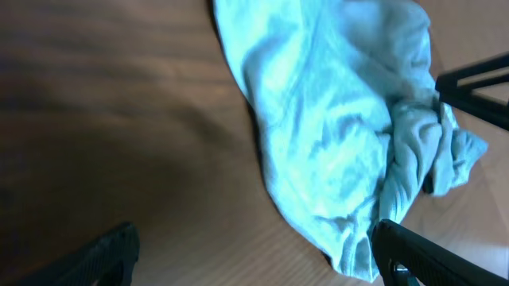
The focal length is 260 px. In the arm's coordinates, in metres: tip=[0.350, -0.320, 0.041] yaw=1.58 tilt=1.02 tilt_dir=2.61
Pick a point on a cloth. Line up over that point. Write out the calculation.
Cloth: at (329, 58)
Spot straight below the gripper: (190, 235)
Offset right in the picture ≈ 0.130 m
Offset up in the picture ≈ 0.173 m
Picture right, in the arm's axes = (cos(yaw), sin(yaw)) = (cos(1.58), sin(1.58)) = (-0.009, 1.000)
Picture up, in the arm's axes = (-sin(yaw), cos(yaw)) = (-1.000, -0.009)
Move = offset right × picture right + offset up × picture up = 0.130 × (-0.009, 1.000) + 0.173 × (-1.000, -0.009) = (-0.174, 0.128) m
Goal = tip + move = (0.350, -0.320) + (-0.174, 0.128) = (0.176, -0.192) m
Length of the move = √((-0.174)² + 0.128²) = 0.216 m
Lined up before moving (within 0.02 m)? 0.216 ≥ 0.02, so no
